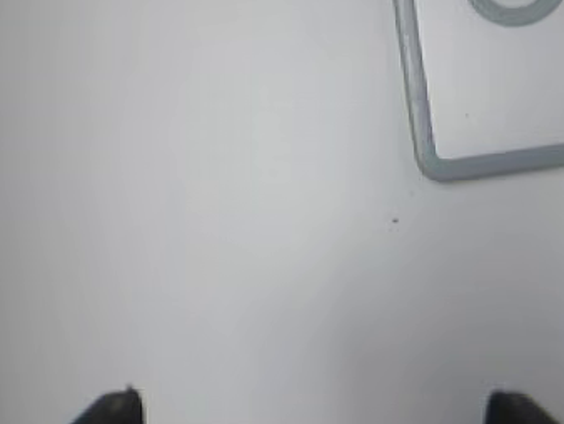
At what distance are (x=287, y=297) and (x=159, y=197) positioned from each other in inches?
2.67

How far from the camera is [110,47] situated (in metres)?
0.34

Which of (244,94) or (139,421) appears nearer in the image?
(139,421)

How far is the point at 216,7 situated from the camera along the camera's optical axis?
13.40 inches

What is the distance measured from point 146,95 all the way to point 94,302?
0.09m

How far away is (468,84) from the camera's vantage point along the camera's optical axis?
0.32 metres

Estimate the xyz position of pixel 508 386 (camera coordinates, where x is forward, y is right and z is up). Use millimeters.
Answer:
(326, 91, -70)

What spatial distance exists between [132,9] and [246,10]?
4.7cm

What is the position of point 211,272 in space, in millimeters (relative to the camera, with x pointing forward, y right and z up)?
(340, -29, -25)

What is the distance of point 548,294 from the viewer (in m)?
0.33

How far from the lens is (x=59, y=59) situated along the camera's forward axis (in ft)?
1.14

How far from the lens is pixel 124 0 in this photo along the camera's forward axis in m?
0.34

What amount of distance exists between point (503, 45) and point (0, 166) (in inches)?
8.34

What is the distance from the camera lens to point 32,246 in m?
0.35

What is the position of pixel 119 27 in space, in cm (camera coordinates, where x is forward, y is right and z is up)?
(34.5, -6.7, 7.6)

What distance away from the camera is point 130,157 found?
0.34 metres

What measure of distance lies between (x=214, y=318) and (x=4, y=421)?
10.0cm

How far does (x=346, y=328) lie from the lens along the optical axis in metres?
0.33

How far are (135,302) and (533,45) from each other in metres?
0.19

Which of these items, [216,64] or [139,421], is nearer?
[139,421]

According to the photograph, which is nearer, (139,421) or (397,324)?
(139,421)
